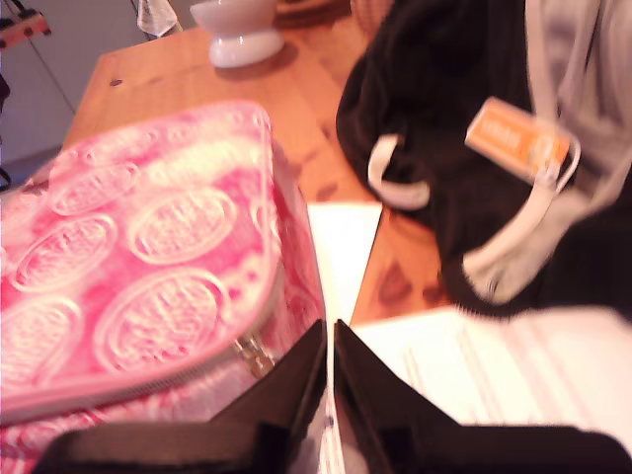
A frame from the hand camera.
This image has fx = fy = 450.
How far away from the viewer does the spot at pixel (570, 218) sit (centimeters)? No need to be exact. The spot at pixel (570, 218) lies at roughly 30 cm from the camera.
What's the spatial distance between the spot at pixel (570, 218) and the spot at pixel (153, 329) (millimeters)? Taking depth into account, the spot at pixel (570, 218) and the spot at pixel (153, 329) are 267 mm apart.
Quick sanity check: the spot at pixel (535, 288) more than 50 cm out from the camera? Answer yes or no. No.
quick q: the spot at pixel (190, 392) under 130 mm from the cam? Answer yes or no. No.
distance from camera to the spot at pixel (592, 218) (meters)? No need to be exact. The spot at pixel (592, 218) lies at roughly 0.24 m from the camera.
